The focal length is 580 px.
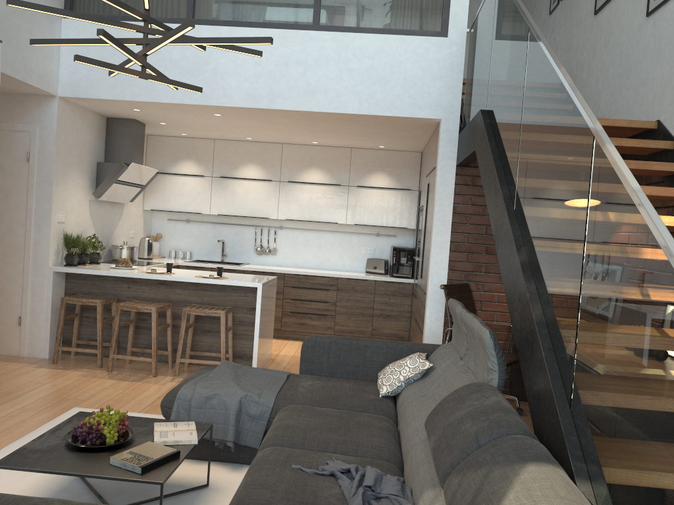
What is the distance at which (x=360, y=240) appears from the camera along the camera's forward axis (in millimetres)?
7547

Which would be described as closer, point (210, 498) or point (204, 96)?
point (210, 498)

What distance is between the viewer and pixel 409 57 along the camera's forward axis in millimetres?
5071

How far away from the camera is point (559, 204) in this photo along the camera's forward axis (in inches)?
88.8

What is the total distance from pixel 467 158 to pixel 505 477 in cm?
330

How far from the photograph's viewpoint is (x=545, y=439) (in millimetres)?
2080

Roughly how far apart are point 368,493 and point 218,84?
4.07 meters

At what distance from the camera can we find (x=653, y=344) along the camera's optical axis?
1434 mm

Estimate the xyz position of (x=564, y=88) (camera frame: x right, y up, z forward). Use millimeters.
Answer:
(899, 649, 2306)

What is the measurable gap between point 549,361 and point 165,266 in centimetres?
528

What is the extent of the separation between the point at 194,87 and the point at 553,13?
5432 millimetres

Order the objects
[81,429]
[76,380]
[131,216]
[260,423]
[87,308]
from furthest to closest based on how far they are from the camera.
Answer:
[131,216], [87,308], [76,380], [260,423], [81,429]

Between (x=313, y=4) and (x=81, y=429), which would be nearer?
(x=81, y=429)

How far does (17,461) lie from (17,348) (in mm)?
3452

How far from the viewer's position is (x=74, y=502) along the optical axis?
1.93 m

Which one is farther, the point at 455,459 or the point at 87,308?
the point at 87,308

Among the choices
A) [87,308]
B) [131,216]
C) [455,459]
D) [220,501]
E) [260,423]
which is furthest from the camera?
[131,216]

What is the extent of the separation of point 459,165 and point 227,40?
2972 mm

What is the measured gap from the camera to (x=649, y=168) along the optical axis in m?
3.48

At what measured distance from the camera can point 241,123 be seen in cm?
602

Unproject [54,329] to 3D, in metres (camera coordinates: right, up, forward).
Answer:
(-2.63, -0.72, 5.45)

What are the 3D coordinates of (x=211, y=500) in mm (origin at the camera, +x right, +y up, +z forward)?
(-612, -1210, 2850)

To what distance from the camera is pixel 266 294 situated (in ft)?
18.0
